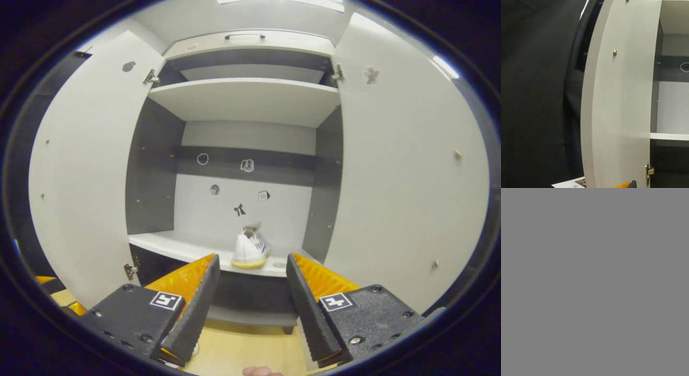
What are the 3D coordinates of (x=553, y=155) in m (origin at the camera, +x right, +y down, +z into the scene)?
(-0.259, 0.346, 0.870)

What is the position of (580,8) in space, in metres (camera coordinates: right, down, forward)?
(-0.175, -0.631, 1.055)

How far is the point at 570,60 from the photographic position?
3.351ft

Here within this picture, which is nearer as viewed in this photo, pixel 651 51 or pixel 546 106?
pixel 651 51

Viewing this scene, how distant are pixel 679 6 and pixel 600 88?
44.8 centimetres

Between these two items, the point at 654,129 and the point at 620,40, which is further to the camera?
the point at 654,129

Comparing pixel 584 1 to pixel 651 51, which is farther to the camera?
pixel 584 1

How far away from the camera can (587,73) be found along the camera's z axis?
0.587ft

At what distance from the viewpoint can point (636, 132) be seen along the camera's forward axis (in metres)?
0.296

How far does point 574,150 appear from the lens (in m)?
0.987

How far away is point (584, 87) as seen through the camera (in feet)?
0.584

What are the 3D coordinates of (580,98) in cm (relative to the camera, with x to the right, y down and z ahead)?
(-8.4, 2.7, 96.5)

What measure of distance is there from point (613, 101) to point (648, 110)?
189mm

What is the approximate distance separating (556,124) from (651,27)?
73.9 cm

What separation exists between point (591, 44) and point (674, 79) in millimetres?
519

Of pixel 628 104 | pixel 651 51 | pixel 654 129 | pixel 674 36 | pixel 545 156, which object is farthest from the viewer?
pixel 545 156

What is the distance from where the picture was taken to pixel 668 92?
1.996 ft

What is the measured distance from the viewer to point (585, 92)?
177 mm

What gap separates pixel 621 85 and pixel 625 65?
0.034 m

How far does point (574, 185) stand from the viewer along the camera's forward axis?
551 millimetres

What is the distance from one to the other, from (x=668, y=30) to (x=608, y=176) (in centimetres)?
63.6

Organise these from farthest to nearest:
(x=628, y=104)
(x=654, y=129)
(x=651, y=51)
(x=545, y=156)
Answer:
(x=545, y=156) → (x=654, y=129) → (x=651, y=51) → (x=628, y=104)

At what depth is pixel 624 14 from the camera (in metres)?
0.221
